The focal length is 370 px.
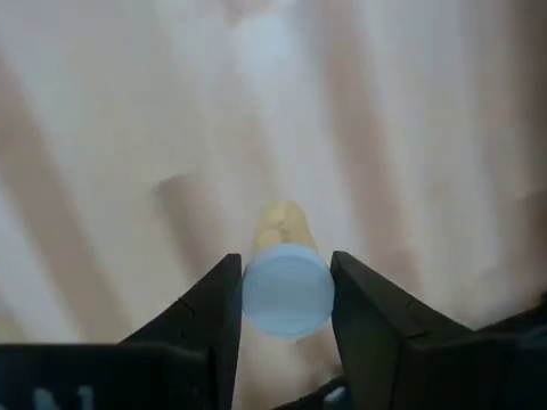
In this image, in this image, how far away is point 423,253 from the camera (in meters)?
0.312

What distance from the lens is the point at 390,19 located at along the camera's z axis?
0.835ft

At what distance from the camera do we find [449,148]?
291mm

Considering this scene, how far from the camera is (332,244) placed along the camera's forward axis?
291 mm

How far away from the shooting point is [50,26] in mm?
208

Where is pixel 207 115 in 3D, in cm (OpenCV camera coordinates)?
(-4.4, -5.9, 24.4)

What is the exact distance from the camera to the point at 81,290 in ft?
0.838

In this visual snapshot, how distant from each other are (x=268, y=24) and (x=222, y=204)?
0.123 m

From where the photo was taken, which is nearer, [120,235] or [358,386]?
[358,386]

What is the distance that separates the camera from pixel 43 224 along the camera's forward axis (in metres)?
0.237

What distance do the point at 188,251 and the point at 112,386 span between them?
0.236m

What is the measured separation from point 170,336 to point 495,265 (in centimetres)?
34.3

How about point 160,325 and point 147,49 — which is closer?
point 160,325

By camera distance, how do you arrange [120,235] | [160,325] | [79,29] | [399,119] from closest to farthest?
[160,325] < [79,29] < [120,235] < [399,119]

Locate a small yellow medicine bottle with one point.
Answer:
(284, 226)

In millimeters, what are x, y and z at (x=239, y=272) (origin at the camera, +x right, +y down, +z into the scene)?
(-9, 19, 100)

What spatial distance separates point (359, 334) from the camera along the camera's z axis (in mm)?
81

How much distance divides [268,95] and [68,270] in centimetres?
18.5
